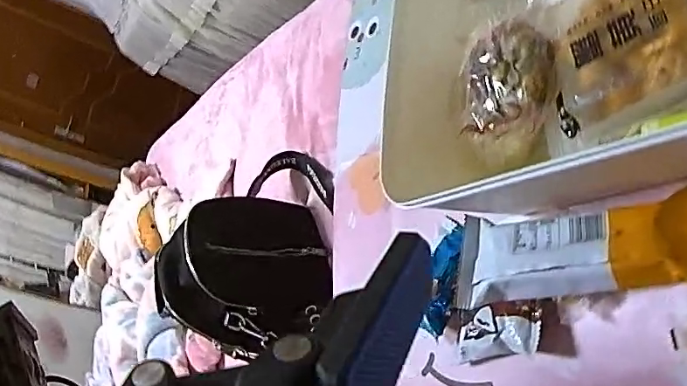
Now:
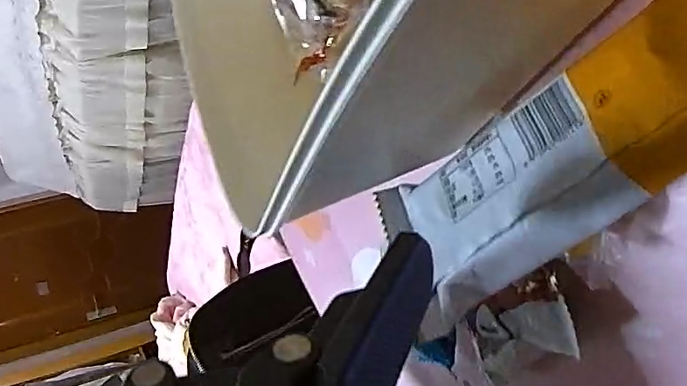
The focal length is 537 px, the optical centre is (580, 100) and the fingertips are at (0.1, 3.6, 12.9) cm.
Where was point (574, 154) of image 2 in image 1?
[592, 251]
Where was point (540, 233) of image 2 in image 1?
[554, 280]
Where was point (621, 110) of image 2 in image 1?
[625, 242]
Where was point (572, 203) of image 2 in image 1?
[579, 273]
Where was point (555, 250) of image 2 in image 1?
[555, 293]
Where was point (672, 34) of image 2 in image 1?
[667, 220]
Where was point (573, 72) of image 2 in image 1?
[611, 213]
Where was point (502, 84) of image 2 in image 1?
[571, 198]
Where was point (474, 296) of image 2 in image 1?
[497, 296]
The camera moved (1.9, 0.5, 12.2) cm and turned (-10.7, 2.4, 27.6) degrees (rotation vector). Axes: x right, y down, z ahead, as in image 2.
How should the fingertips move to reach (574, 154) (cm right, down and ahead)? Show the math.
Same point in image 1: (592, 251)
Lens distortion: too large to triangulate
Depth ≈ 13.1 cm
Right of the camera = (x - centre x) * depth / focal length = (574 - 580) * 13.1 / 537 = -0.1 cm
Down from the camera = (y - centre y) * depth / focal length = (154 - 100) * 13.1 / 537 = 1.3 cm
From the fingertips = (right, down, depth) - fingertips = (-0.1, 1.3, 13.1) - (0.1, 3.6, 12.9) = (-0.2, -2.3, 0.2) cm
Would the fingertips close on that exact spot? no
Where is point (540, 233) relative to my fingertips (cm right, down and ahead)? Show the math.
Same point in image 1: (554, 280)
Lens distortion: too large to triangulate
Depth ≈ 13.6 cm
Right of the camera = (x - centre x) * depth / focal length = (540 - 580) * 13.6 / 537 = -1.0 cm
Down from the camera = (y - centre y) * depth / focal length = (233 - 100) * 13.6 / 537 = 3.4 cm
From the fingertips = (right, down, depth) - fingertips = (-1.0, 3.4, 13.6) - (0.1, 3.6, 12.9) = (-1.1, -0.2, 0.7) cm
Would the fingertips close on that exact spot? maybe
